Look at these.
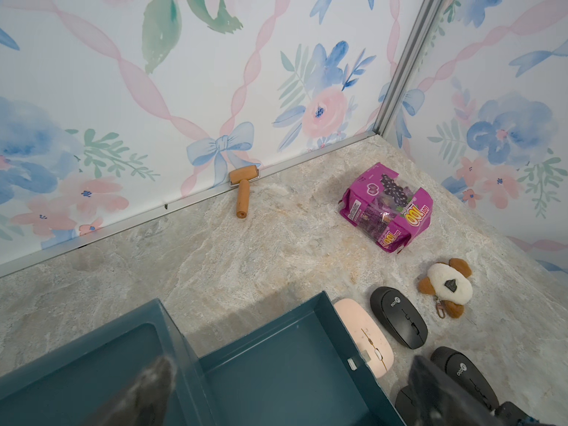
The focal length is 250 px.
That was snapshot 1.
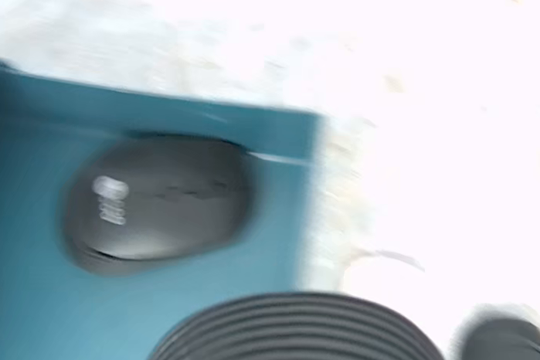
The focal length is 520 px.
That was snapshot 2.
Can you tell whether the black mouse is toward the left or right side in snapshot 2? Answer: Left
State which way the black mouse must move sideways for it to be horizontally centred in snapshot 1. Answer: Left
